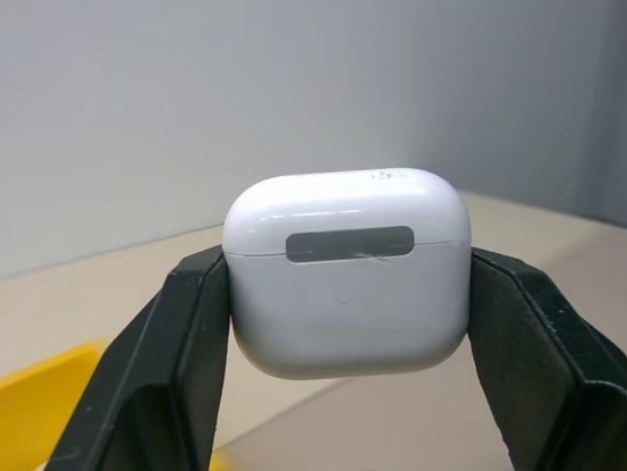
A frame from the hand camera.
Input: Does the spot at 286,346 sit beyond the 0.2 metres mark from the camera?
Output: Nope
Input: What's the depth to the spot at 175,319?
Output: 0.068 metres
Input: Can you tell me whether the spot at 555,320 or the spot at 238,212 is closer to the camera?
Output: The spot at 555,320
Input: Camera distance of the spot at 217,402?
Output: 0.080 metres
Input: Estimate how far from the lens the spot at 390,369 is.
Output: 0.092 metres
